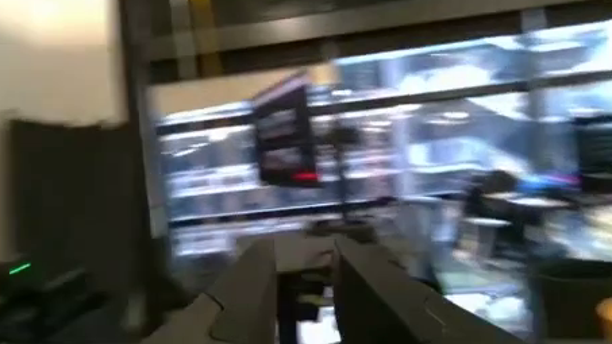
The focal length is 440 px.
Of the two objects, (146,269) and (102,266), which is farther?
(102,266)

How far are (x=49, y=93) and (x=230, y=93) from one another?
1.631m

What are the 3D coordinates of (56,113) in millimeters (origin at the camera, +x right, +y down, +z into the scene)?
(-2250, -524, 3743)

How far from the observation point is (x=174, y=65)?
3965 millimetres

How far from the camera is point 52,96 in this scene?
373.7cm

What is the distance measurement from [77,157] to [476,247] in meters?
3.460

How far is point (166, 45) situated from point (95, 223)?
173.3 cm

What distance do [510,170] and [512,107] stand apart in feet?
1.727

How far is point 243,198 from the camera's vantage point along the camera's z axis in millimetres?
3901

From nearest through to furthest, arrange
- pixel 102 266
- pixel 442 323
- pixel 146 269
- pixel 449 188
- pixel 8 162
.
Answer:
1. pixel 442 323
2. pixel 146 269
3. pixel 8 162
4. pixel 102 266
5. pixel 449 188

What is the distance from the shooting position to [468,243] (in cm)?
378.3

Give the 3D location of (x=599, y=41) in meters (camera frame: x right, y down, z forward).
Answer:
(2.312, -1.038, 3.691)

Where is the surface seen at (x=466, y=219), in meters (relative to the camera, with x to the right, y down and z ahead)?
(1.333, 0.399, 3.784)

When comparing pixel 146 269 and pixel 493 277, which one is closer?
pixel 146 269

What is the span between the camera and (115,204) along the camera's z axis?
3.705 m

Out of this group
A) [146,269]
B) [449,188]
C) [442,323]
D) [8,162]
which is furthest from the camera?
[449,188]

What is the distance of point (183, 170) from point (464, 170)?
2.462 m

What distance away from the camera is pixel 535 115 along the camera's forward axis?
374.5 cm

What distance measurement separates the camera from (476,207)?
371.2 centimetres

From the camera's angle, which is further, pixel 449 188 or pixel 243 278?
pixel 449 188

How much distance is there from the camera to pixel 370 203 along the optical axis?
12.578ft

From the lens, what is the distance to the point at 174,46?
3.942 meters

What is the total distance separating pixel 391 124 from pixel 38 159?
9.659 ft
